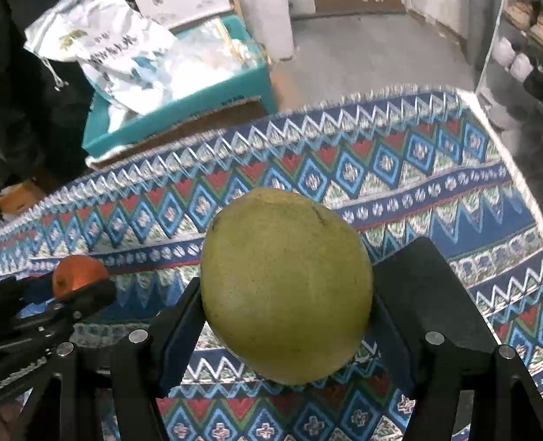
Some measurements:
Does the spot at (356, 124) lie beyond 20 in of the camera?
No.
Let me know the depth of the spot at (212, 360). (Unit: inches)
7.9 in.
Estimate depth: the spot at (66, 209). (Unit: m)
0.280 m.
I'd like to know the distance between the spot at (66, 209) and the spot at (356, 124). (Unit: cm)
36.5 cm.
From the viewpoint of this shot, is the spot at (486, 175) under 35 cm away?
Yes.
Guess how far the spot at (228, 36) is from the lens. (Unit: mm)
332 mm.
